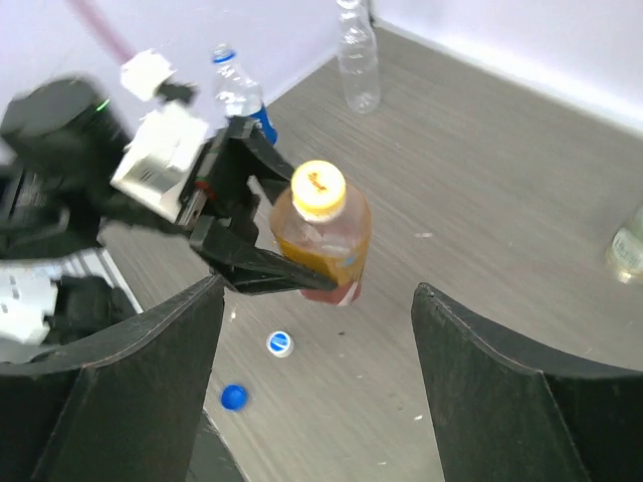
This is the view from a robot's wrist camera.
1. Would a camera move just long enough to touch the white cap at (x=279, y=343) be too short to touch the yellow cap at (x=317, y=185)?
no
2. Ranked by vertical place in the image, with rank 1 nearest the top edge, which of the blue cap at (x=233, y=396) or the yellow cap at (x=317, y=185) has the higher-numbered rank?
the blue cap
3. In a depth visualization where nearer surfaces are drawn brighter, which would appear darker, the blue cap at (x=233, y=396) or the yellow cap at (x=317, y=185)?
the blue cap
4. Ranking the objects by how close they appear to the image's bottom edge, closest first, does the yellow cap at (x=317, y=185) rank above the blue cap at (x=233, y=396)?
no
